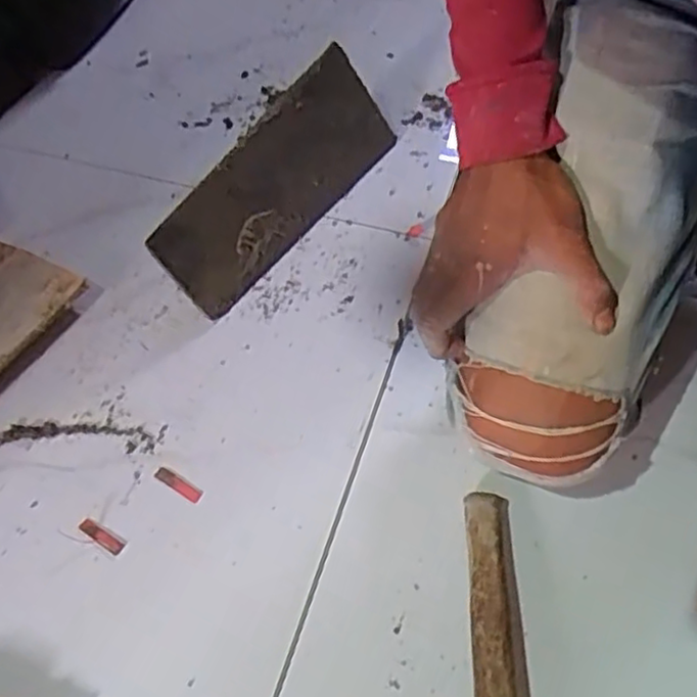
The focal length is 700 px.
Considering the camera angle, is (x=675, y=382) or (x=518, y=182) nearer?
(x=518, y=182)

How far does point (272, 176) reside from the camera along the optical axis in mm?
656

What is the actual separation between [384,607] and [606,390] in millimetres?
211

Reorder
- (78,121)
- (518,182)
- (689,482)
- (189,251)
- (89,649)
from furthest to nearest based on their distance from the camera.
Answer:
(78,121) → (189,251) → (689,482) → (89,649) → (518,182)

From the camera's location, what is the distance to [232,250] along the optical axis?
63.4 cm

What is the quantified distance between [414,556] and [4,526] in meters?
0.307

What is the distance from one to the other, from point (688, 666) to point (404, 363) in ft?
0.976

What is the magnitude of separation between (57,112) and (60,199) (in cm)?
14.9

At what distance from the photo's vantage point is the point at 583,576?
1.639 ft

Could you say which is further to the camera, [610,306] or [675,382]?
[675,382]

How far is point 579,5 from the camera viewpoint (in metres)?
0.477

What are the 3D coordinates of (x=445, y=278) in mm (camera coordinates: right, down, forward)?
(64, -47, 469)

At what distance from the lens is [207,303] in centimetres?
62.1

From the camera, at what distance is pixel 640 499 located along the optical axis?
53.1 centimetres

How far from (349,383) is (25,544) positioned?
0.901 feet

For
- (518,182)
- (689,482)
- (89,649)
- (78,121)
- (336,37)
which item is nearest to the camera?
(518,182)

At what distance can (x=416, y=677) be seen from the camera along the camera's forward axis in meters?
0.462

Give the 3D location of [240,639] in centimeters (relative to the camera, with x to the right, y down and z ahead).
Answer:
(-7.3, 19.7, 47.8)

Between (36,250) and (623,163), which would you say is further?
(36,250)

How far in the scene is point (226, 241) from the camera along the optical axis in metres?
0.630

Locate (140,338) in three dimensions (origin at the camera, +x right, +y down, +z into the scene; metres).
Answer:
(-0.184, -0.009, 0.624)

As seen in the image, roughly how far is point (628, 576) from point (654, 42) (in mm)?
360

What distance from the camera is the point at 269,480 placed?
54.2 cm
